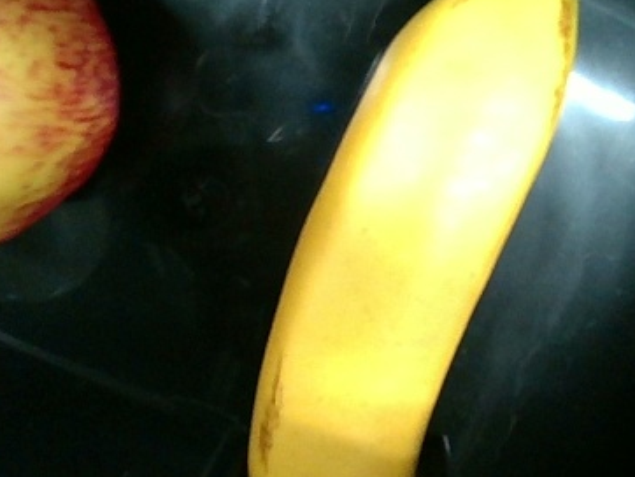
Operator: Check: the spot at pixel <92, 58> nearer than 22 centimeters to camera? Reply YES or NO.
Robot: YES.
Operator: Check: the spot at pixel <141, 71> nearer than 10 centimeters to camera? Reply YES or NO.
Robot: NO.
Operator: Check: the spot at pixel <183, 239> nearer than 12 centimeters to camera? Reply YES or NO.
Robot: NO.
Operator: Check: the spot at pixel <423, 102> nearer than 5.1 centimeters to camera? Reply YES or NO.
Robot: NO.
